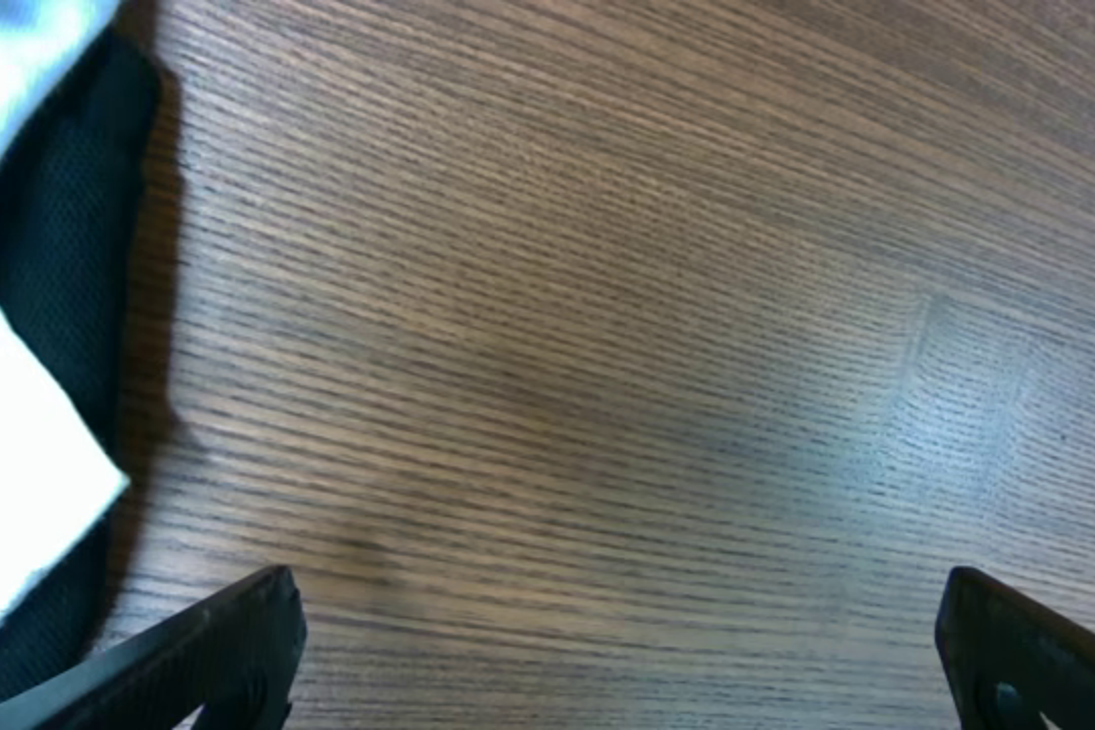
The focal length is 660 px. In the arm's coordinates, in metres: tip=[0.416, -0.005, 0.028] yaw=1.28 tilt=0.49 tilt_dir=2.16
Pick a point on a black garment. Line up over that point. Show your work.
Black garment: pixel (59, 193)
Spot straight below the gripper: (556, 516)
Offset right in the image: about -0.073 m
Offset up in the image: about 0.056 m
Image right, in the arm's axes = (cos(yaw), sin(yaw)) = (cos(1.28), sin(1.28)) = (0.287, 0.958)
Image up, in the arm's axes = (-sin(yaw), cos(yaw)) = (-0.958, 0.287)
Move = offset right * image right + offset up * image up = -0.073 * (0.287, 0.958) + 0.056 * (-0.958, 0.287) = (-0.075, -0.054) m
New position = tip + move = (0.416, -0.005) + (-0.075, -0.054) = (0.341, -0.059) m
Length of the move = sqrt((-0.075)^2 + (-0.054)^2) = 0.092 m
Lined up to begin with (within 0.02 m)? 0.092 >= 0.02, so no
